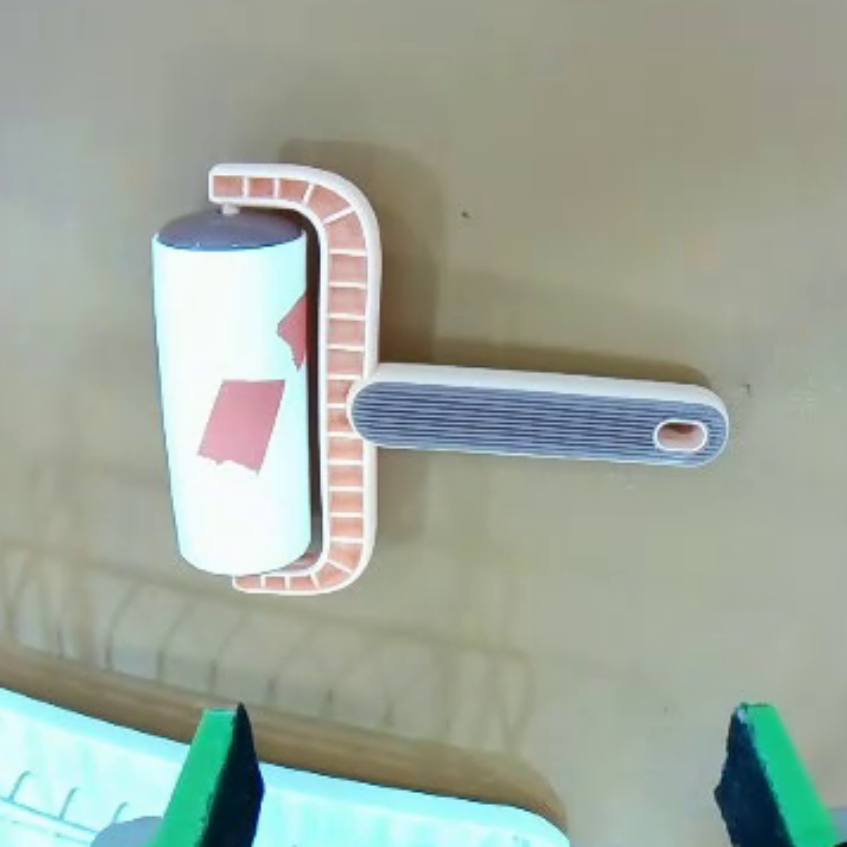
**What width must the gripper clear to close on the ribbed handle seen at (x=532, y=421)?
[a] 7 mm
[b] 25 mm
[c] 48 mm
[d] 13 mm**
b

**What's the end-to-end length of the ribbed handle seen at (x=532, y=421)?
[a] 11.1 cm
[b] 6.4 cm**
a

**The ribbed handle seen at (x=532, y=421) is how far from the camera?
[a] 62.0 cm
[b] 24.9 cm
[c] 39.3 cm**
b

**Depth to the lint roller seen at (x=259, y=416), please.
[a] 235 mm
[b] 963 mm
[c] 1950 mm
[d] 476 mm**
a

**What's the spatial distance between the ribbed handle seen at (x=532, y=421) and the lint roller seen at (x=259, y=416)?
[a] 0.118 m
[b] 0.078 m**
b

